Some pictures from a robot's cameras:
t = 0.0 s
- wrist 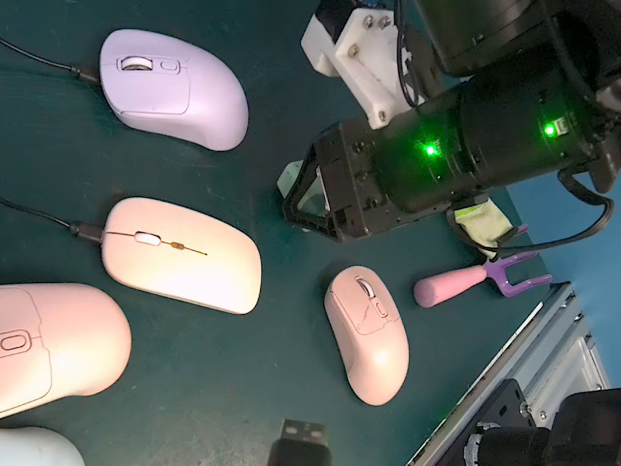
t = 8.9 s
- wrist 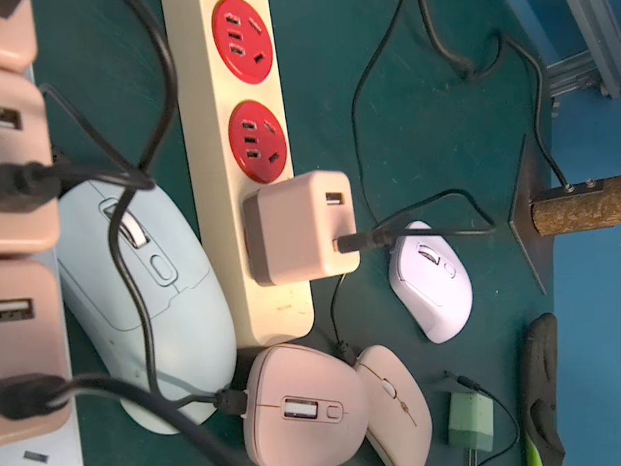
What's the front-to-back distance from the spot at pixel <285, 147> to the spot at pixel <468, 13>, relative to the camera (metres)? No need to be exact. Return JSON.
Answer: {"result_m": 0.28}
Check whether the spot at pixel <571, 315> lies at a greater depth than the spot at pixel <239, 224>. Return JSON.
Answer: {"result": true}
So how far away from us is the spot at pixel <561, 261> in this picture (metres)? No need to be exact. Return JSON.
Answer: {"result_m": 0.71}
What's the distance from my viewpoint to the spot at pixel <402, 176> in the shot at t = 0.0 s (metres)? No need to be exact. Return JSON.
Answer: {"result_m": 0.27}
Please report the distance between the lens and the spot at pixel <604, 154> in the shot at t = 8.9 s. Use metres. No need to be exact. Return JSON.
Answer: {"result_m": 0.70}
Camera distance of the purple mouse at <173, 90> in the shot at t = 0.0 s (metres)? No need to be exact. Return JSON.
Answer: {"result_m": 0.31}
